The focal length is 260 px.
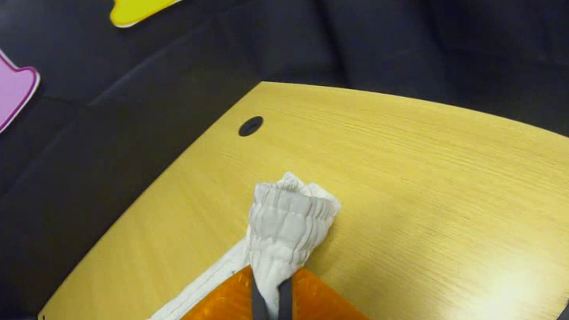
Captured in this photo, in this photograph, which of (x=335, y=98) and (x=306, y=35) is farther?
(x=306, y=35)

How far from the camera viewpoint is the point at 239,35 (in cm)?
52.9

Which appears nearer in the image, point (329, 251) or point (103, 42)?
point (329, 251)

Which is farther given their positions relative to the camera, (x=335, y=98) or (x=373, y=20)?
(x=373, y=20)

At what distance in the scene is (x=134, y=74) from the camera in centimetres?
40.8

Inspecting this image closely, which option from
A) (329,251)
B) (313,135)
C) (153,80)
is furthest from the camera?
(153,80)

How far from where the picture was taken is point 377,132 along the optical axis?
0.814ft

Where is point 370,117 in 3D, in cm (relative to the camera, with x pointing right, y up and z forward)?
(9.7, 5.3, 27.0)

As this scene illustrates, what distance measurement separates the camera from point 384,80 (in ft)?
1.897

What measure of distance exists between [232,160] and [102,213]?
1.197 feet

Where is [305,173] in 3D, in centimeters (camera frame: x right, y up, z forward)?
(2.2, -1.6, 25.8)

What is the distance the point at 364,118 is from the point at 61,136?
1.713ft

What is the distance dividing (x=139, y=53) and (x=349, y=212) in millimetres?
479

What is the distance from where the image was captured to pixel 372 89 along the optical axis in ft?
1.991

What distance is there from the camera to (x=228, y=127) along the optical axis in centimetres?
45.3

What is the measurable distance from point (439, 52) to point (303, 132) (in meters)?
0.451

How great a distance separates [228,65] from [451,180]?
53.9 cm

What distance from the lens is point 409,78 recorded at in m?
0.548

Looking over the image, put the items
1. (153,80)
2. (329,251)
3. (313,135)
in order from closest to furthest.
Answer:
(329,251) → (313,135) → (153,80)

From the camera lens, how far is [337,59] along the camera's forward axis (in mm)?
589

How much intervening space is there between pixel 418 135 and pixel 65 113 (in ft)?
1.812

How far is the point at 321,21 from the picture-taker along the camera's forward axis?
526mm

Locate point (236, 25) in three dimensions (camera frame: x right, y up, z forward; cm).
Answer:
(-10.8, 35.7, 50.7)
